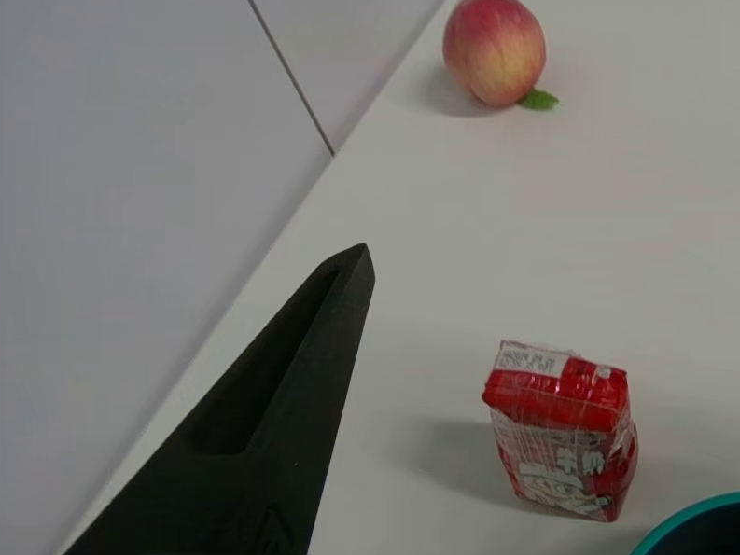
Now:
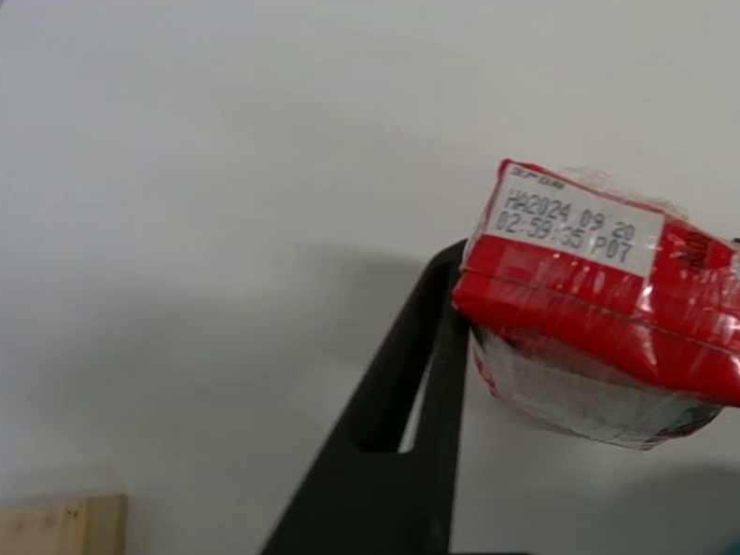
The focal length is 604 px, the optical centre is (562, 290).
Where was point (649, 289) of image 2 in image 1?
[559, 382]
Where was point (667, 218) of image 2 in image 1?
[570, 356]
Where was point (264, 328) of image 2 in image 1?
[378, 470]
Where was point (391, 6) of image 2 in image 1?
[453, 280]
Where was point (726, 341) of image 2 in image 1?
[593, 400]
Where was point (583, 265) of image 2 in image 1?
[532, 375]
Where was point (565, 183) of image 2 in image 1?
[527, 347]
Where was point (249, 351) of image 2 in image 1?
[369, 484]
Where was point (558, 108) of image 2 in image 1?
[551, 326]
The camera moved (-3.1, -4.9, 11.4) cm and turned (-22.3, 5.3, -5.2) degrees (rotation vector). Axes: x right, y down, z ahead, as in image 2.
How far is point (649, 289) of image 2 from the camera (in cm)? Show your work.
Match in image 1: (559, 382)
Lens distortion: small
Corrected for the turn = (559, 382) rotated by (22.3, -5.3, 5.2) degrees = (504, 140)
Parallax in y = 140 - 289 = -149 px
Pixels from centre = 140 - 290 = -150 px
Depth = (focal length * move down - pixels from centre * move ahead) / parallax = (604 * (-4.9) - (-150) * 11.4) / (-149) = (-2959.6 - (-1710)) / (-149) = -1249.6 / (-149) = 8.4 cm
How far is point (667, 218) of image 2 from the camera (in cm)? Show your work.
Match in image 1: (570, 356)
Lens distortion: small
Corrected for the turn = (570, 356) rotated by (22.3, -5.3, 5.2) degrees = (518, 114)
Parallax in x = 518 - 667 = -149 px
Pixels from centre = 518 - 562 = -44 px
Depth = (focal length * move right - pixels from centre * move ahead) / parallax = (604 * (-3.1) - (-44) * 11.4) / (-149) = (-1872.4 - (-501.6)) / (-149) = -1370.8 / (-149) = 9.2 cm
